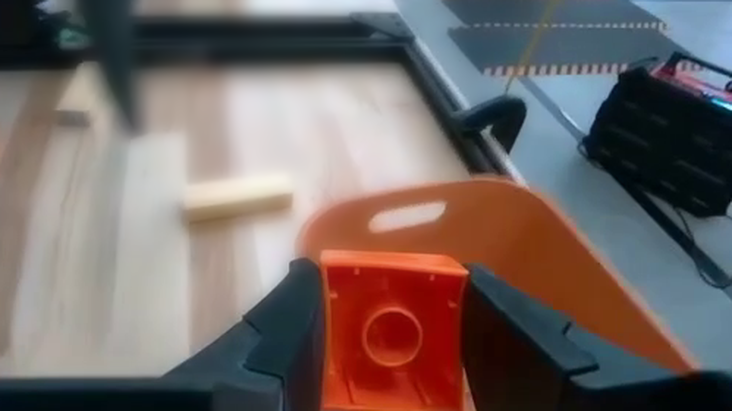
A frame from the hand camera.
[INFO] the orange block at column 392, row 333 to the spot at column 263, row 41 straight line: 45cm.
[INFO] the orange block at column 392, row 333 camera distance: 10cm.
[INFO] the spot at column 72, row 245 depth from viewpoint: 29cm.
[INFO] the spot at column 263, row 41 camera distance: 49cm.
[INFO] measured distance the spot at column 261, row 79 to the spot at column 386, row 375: 41cm.
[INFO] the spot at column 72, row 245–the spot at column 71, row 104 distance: 14cm.
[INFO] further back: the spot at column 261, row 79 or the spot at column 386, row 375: The spot at column 261, row 79.
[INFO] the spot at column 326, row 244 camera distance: 25cm.
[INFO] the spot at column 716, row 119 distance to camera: 157cm.
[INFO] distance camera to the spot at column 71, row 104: 37cm.
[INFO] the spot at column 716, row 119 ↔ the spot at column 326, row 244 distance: 178cm.
